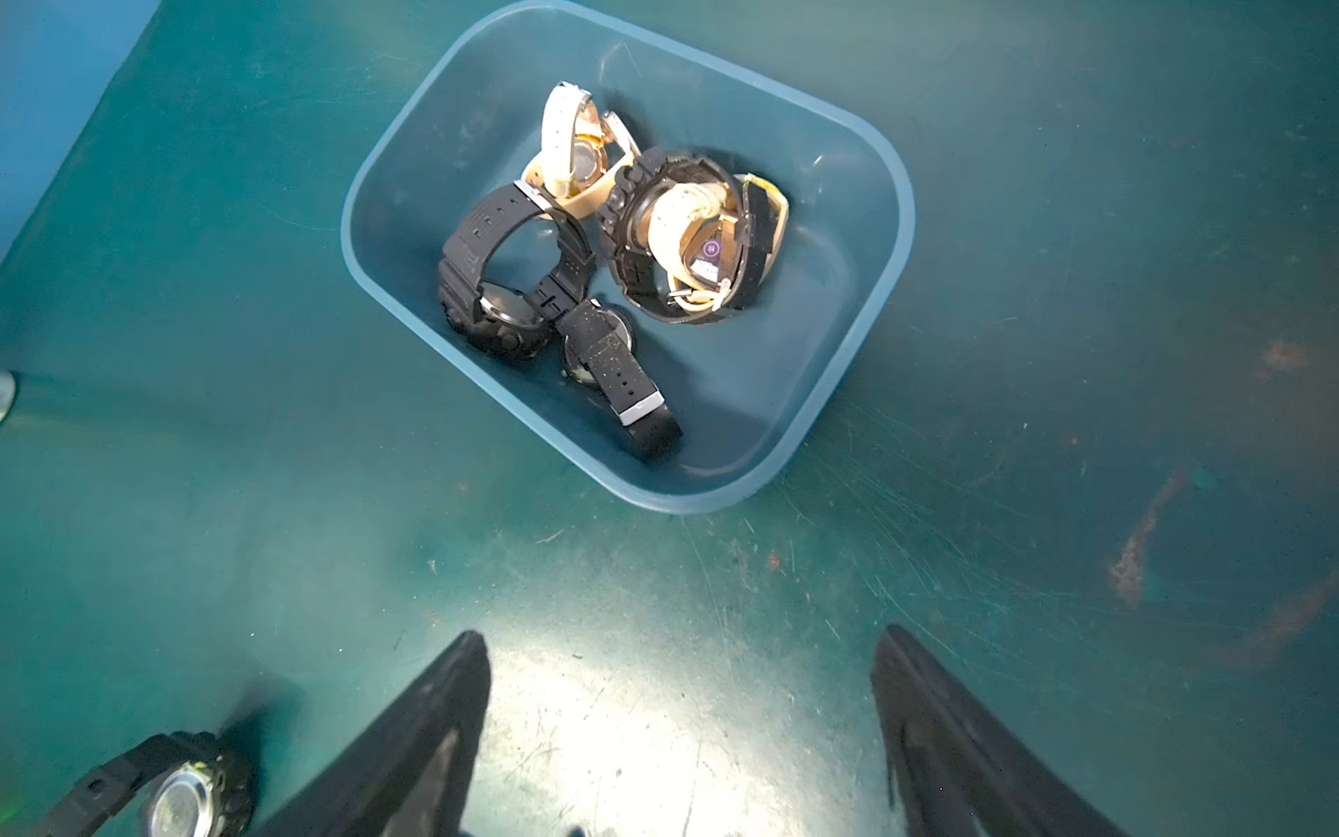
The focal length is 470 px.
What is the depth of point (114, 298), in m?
0.347
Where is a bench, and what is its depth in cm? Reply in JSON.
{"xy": [218, 507], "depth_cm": 28.4}
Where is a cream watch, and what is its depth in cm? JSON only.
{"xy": [580, 158], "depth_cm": 24.2}
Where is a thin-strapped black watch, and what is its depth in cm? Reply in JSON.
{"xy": [623, 376], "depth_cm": 22.3}
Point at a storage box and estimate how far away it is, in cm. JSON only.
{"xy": [811, 327], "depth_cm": 23.4}
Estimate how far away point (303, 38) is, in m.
0.375
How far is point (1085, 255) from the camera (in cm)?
21.9
